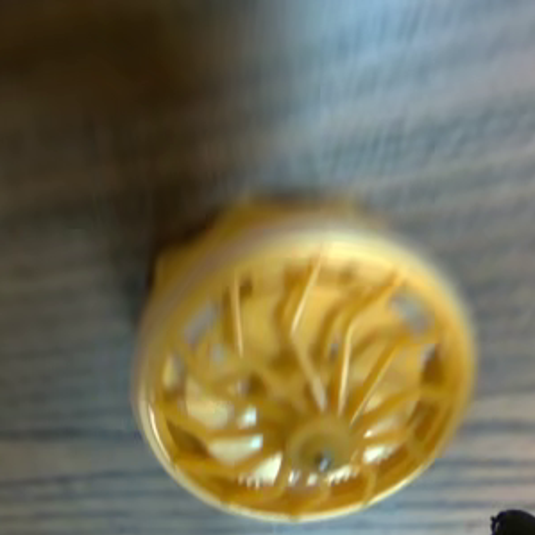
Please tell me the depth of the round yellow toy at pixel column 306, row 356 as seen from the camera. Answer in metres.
0.085 m
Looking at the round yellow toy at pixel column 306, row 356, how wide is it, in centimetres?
5.0 cm
